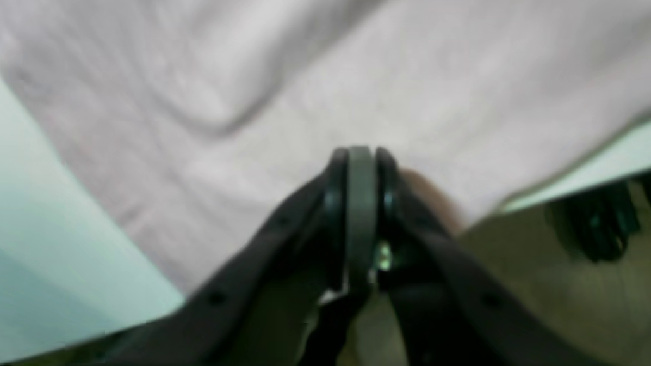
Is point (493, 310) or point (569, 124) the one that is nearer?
point (493, 310)

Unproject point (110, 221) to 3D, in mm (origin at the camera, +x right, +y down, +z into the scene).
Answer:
(-109, 20, 185)

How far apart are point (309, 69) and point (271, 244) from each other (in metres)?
0.076

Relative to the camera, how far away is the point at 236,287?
0.066 metres

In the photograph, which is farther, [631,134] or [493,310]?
[631,134]

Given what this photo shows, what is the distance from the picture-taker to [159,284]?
189 mm

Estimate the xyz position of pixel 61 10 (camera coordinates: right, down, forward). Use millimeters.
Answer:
(-109, -72, 152)

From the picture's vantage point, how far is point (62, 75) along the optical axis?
0.532 feet

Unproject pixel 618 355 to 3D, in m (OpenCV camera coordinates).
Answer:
(0.792, 0.468, 0.846)

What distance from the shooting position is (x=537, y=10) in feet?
0.332

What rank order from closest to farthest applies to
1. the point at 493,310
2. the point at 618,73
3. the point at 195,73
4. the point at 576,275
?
1. the point at 493,310
2. the point at 618,73
3. the point at 195,73
4. the point at 576,275

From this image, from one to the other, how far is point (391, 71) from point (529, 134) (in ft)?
0.172

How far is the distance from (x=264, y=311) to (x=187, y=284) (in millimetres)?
133

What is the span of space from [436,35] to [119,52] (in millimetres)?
129

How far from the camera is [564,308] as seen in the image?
2.803ft

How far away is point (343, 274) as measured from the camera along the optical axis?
101mm

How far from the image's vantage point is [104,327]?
218mm

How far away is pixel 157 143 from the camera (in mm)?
160

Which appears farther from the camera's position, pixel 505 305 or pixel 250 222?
pixel 250 222

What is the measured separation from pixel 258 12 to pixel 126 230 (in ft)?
0.420

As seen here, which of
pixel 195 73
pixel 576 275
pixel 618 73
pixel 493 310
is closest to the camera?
pixel 493 310

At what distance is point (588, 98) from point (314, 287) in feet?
0.338

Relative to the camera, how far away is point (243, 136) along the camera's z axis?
14.7cm
